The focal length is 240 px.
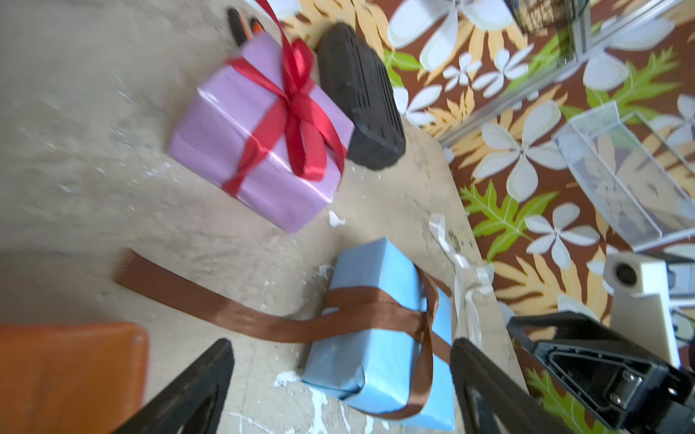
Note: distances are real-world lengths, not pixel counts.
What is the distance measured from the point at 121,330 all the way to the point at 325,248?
0.212 meters

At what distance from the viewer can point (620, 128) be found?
569 mm

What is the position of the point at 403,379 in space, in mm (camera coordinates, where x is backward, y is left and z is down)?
(-202, -48, 128)

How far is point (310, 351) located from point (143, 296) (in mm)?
147

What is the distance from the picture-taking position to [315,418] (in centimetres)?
22.2

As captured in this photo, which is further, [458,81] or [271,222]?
[458,81]

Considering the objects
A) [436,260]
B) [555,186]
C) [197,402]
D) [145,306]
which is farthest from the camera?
[555,186]

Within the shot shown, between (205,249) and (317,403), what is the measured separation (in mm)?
168

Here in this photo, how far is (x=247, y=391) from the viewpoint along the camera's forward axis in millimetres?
193

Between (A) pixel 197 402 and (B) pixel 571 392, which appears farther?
(B) pixel 571 392

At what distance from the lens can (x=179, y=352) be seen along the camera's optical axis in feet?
0.570

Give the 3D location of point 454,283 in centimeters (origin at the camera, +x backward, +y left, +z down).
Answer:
(-50.8, -22.6, 13.5)

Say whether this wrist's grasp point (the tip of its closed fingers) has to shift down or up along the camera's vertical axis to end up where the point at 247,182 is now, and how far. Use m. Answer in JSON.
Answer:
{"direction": "up", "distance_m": 0.078}

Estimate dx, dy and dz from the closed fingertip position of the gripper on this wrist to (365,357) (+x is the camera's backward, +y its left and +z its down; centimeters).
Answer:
(-9.2, -1.5, 5.3)

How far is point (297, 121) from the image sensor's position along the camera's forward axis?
0.208 metres

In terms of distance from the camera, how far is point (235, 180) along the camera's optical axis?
0.218 meters

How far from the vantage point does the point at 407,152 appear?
592 millimetres

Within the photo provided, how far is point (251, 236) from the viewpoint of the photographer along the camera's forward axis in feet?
0.795

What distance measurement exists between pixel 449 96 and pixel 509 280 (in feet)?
1.711

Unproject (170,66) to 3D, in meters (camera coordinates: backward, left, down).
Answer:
(-0.248, 0.179, -0.142)

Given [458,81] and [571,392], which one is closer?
[571,392]

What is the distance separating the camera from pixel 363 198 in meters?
0.399

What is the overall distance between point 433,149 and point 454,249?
1.003ft

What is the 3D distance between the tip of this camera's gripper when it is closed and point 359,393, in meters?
0.121

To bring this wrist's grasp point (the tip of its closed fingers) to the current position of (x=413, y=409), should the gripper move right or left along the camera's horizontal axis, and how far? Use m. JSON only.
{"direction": "right", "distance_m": 0.056}

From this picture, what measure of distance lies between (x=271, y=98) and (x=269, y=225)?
117 mm

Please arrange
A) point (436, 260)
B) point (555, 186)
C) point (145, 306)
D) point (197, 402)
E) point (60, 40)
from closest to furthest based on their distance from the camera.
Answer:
1. point (197, 402)
2. point (145, 306)
3. point (60, 40)
4. point (436, 260)
5. point (555, 186)
